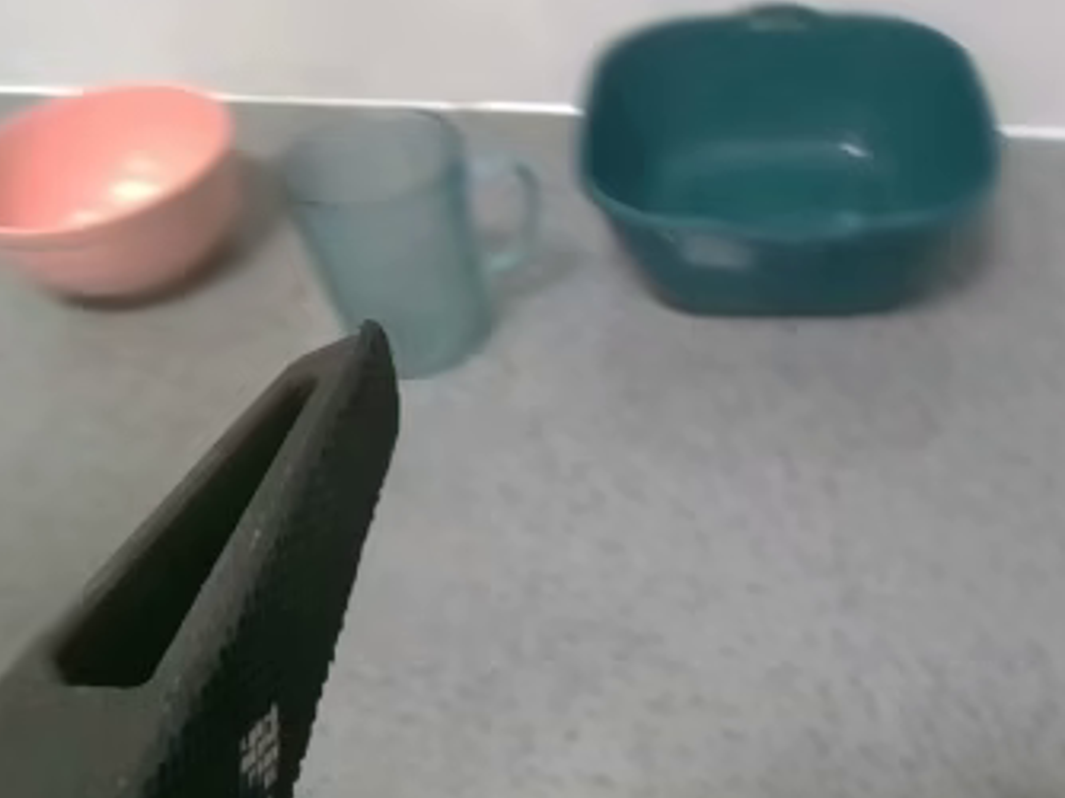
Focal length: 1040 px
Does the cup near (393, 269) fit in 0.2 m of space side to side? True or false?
true
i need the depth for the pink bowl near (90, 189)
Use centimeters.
around 59.9 cm
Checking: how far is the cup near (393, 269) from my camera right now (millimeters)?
around 471 mm
